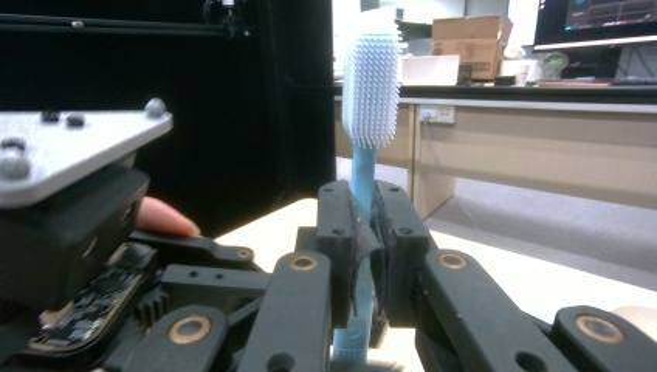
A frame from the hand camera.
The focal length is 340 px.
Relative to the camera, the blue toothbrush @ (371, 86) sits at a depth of 85 mm.
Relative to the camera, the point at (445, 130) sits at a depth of 1464 mm.
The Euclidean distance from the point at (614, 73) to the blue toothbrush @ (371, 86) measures 1837 mm.
